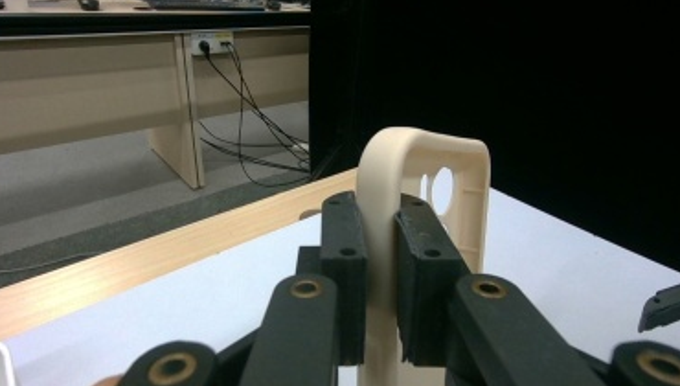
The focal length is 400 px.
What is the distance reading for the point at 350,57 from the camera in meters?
1.423

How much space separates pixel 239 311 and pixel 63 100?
138.1cm

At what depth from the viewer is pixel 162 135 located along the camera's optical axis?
1921 mm

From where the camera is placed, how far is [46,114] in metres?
1.347

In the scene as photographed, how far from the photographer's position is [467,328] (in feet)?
0.214

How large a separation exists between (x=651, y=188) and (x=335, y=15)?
3.395ft

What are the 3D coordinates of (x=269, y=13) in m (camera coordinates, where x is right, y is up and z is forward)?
(-0.259, 0.655, 1.463)

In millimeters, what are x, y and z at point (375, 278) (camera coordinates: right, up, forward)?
(9, -21, 100)

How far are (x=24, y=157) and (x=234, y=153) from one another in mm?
1023

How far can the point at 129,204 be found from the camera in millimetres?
1683

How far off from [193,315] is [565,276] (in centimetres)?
38.8

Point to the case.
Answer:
(456, 190)

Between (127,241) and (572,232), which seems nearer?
(572,232)

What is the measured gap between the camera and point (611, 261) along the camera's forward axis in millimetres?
462

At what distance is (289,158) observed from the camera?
2.131 meters

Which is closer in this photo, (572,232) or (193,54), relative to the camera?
(572,232)

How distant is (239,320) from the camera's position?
0.352m
